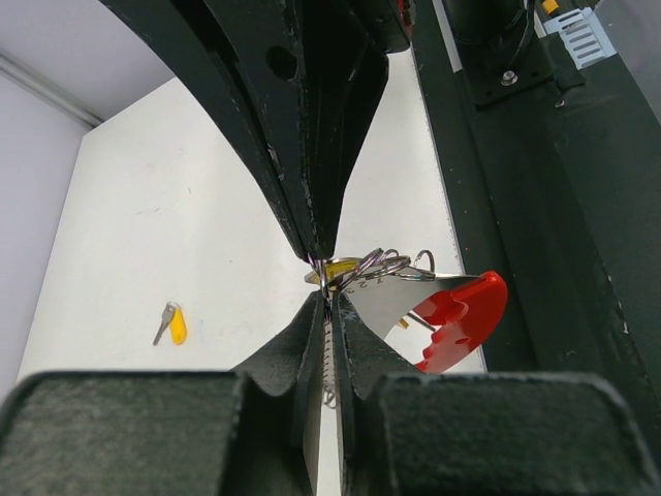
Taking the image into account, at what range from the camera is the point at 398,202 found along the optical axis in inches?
15.70

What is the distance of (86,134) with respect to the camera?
2.755ft

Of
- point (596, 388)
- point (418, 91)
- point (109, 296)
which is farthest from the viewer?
point (109, 296)

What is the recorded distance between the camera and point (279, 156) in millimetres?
130

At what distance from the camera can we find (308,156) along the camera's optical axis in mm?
130

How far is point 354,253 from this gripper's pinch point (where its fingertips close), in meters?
0.254

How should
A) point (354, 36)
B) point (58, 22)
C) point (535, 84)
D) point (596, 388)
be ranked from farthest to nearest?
point (58, 22) → point (535, 84) → point (354, 36) → point (596, 388)

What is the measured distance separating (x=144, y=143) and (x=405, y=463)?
0.779 meters

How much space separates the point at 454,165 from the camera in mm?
383

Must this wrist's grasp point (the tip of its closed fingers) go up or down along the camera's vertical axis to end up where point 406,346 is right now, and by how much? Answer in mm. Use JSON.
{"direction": "down", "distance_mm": 60}

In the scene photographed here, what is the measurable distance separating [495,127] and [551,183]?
79 mm

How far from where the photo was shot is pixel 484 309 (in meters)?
0.184

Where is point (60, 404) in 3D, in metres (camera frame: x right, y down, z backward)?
(-0.022, 0.012, -0.032)

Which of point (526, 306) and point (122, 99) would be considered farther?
point (122, 99)

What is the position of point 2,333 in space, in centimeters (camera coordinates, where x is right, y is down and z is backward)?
(-51.7, 12.3, -62.6)

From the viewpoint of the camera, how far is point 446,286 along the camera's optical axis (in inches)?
6.80

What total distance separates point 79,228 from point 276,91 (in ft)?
2.404

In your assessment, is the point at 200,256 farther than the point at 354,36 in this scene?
Yes

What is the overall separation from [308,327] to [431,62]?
422mm

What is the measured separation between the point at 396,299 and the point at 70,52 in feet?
2.802

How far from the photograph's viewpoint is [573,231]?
0.306 m

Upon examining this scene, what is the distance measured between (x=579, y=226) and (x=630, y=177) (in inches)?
2.01

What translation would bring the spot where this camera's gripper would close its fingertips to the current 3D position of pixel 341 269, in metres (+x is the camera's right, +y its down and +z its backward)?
(0.005, -0.011, -0.015)

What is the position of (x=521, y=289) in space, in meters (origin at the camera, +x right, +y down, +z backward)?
(0.145, 0.027, -0.311)

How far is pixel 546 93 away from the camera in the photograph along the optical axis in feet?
1.170

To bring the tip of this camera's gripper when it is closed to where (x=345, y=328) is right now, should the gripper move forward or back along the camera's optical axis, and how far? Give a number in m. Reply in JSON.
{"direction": "back", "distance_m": 0.044}

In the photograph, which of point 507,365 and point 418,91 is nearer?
point 507,365
